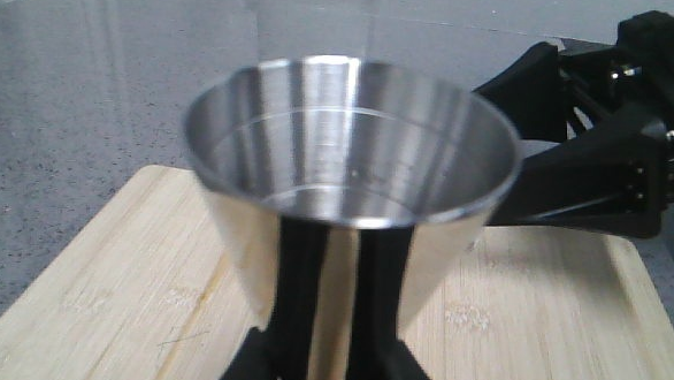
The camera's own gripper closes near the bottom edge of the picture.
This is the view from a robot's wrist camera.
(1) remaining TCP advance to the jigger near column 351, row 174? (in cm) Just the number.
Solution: 1.0
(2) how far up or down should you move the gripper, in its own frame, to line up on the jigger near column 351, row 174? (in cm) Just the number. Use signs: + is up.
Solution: 3.9
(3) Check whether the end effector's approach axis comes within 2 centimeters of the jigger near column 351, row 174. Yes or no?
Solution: No
